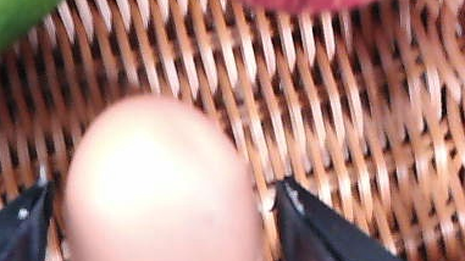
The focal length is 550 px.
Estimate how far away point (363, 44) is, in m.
0.145
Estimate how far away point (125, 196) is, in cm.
11.0
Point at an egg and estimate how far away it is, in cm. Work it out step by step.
Position in the image: (162, 221)
Endpoints: (66, 225), (261, 225)
Apparent span = 261 - 66 = 195 px
Real span ≈ 4.2 cm
Depth = focal length · real span / apparent span = 550 · 4.2 / 195 = 11.8 cm
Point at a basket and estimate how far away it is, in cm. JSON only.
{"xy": [399, 105], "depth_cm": 14.5}
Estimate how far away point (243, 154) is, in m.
0.148
